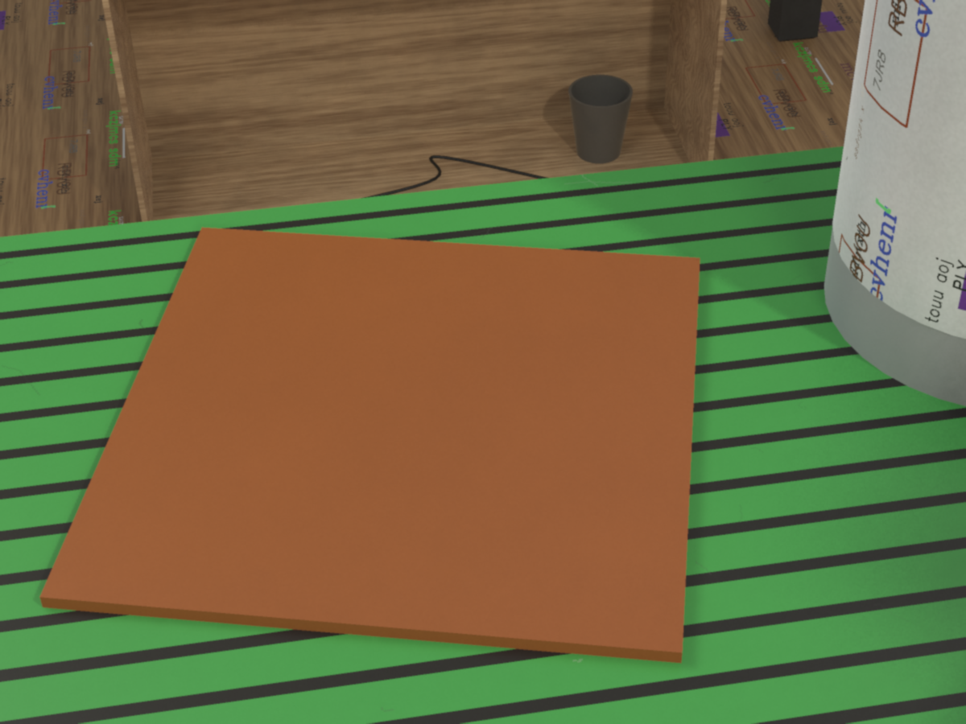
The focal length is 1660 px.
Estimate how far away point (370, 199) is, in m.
0.356
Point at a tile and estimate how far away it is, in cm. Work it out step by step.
Position in the image: (404, 447)
Endpoints: (121, 410), (690, 460)
Apparent size = sqrt((690 - 121)^2 + (460 - 410)^2) = 571 px
Physical size ≈ 10.2 cm
Distance from the camera = focal length * physical size / apparent size = 1660 * 10.2 / 571 = 29.7 cm
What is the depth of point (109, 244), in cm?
34.5
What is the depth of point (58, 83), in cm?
205.9
